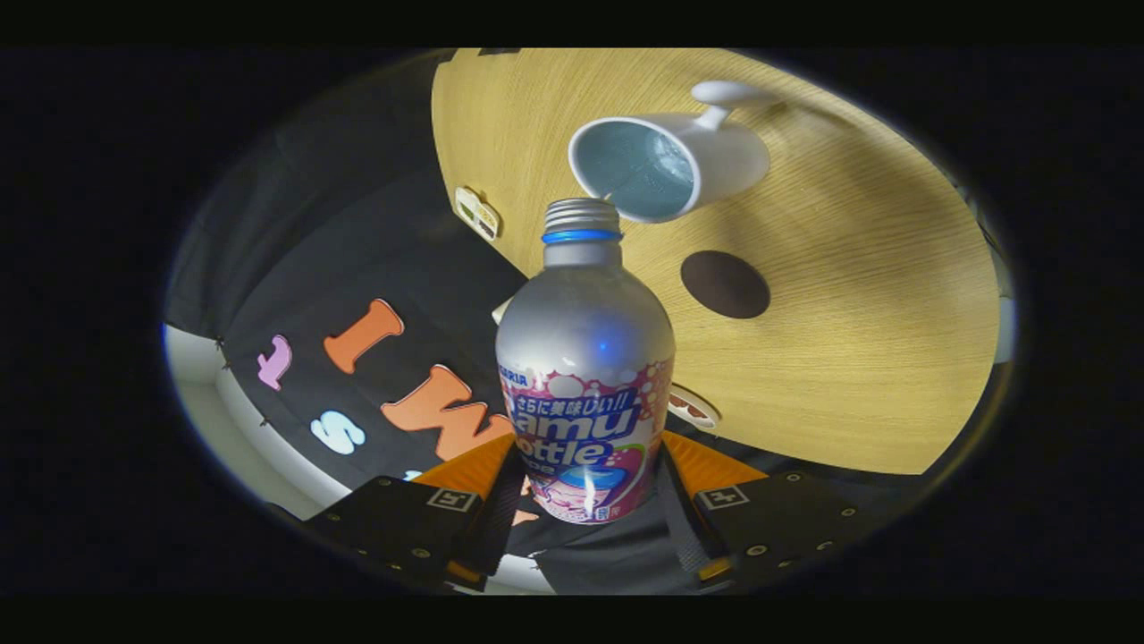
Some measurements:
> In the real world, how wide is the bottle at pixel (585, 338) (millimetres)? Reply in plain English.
The bottle at pixel (585, 338) is roughly 58mm across.
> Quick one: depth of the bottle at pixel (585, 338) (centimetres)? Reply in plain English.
Looking through the camera, the bottle at pixel (585, 338) is about 8.2cm away.
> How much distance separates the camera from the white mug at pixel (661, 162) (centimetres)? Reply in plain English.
The white mug at pixel (661, 162) lies at roughly 15.2cm from the camera.
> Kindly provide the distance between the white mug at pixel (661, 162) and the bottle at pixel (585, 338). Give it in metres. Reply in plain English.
The distance of the white mug at pixel (661, 162) from the bottle at pixel (585, 338) is about 0.155m.
